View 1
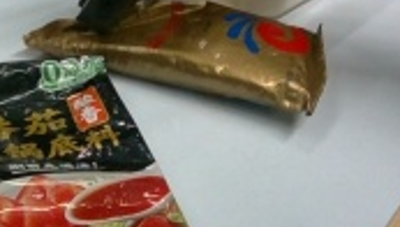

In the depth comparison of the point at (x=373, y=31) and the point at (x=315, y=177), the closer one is the point at (x=315, y=177).
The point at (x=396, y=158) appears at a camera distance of 12.5 inches.
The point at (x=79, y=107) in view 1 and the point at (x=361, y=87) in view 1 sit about 8.2 inches from each other.
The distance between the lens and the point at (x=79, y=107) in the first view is 10.6 inches.
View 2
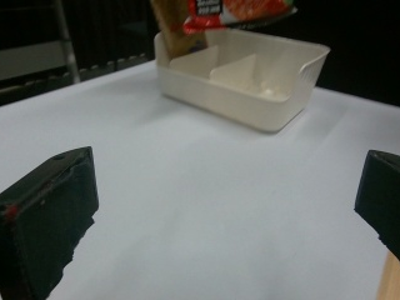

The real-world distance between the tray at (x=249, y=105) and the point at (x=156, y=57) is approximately 7.0 inches.
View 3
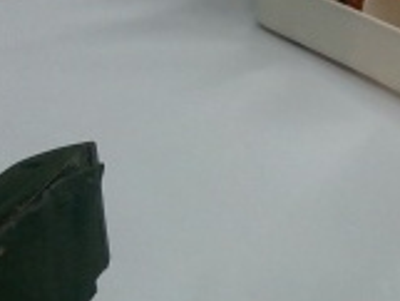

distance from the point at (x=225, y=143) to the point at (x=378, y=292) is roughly 5.1 inches
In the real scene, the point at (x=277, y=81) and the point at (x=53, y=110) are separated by 5.9 inches, point to point.
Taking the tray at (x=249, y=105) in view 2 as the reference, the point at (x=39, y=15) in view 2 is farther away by 51.0 inches.
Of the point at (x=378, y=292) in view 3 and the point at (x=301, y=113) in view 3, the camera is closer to the point at (x=378, y=292) in view 3.
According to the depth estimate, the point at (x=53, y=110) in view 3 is 13.4 inches from the camera.
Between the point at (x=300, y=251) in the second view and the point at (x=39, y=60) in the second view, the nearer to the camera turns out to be the point at (x=300, y=251) in the second view.
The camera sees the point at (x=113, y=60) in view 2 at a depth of 96.6 inches.
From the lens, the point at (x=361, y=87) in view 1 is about 14.9 inches away.
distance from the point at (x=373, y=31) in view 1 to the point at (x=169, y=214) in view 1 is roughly 12.3 inches
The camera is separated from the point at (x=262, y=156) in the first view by 11.7 inches.
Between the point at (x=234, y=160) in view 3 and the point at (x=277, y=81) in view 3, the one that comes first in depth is the point at (x=234, y=160) in view 3.
